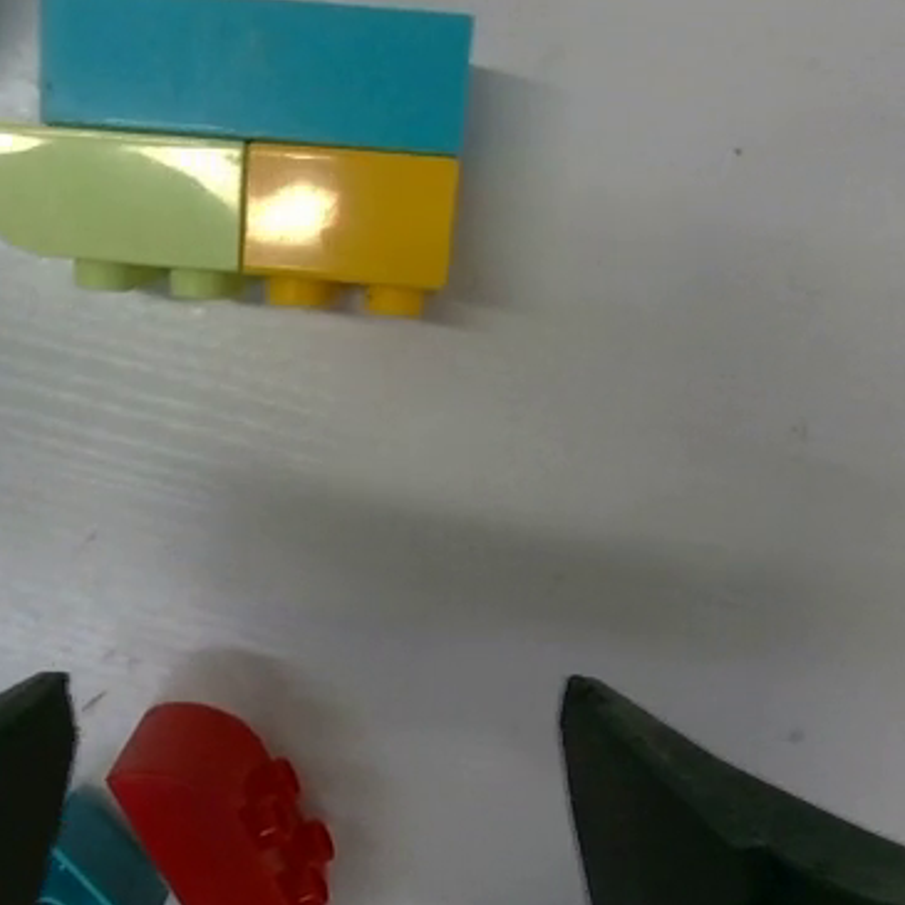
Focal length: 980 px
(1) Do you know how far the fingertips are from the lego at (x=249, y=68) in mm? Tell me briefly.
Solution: 94 millimeters, roughly.
